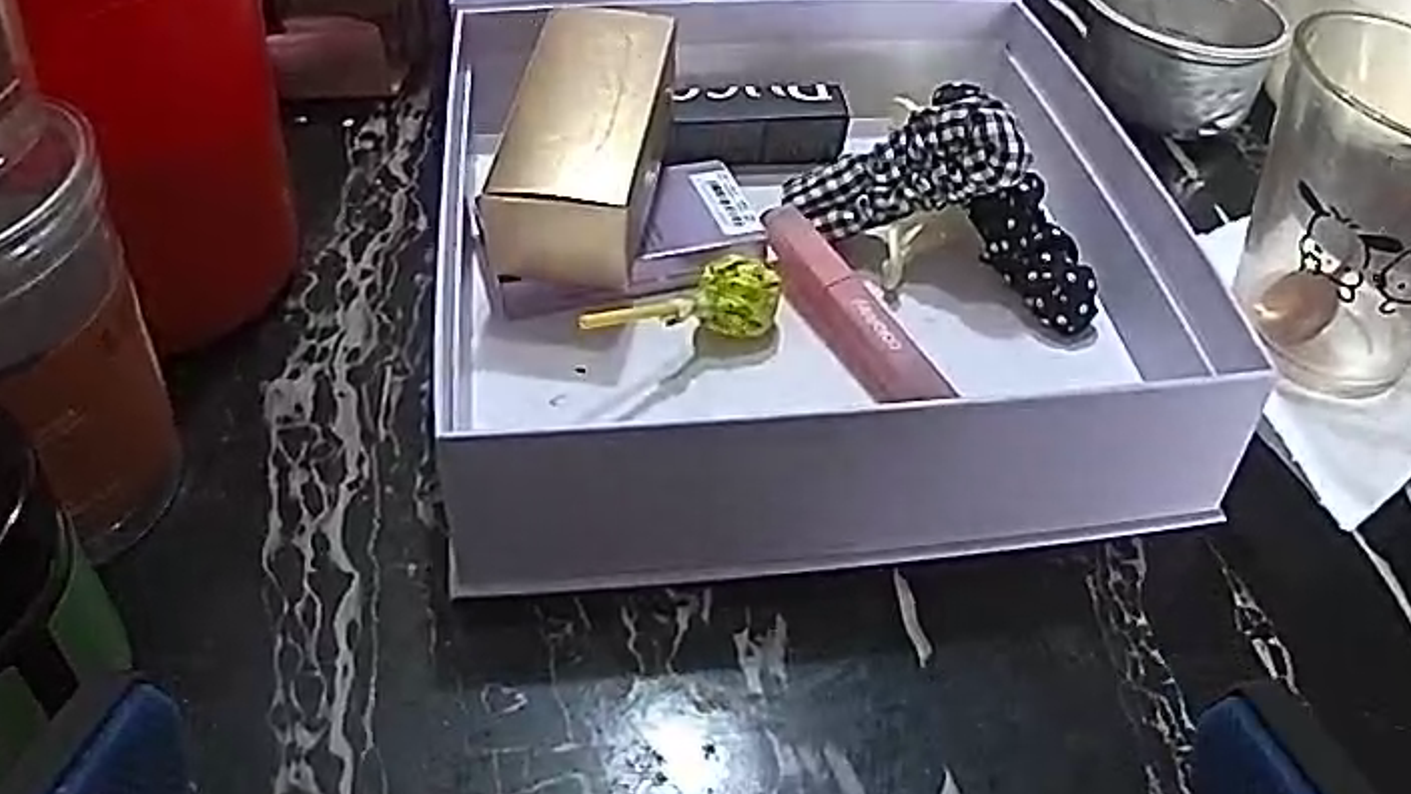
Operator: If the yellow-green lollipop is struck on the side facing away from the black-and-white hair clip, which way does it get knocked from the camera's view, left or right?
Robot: Right
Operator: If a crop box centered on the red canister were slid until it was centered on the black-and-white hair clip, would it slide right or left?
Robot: Right
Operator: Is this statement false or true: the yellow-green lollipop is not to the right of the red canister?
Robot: False
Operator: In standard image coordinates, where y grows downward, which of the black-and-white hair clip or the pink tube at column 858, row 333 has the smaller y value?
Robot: The black-and-white hair clip
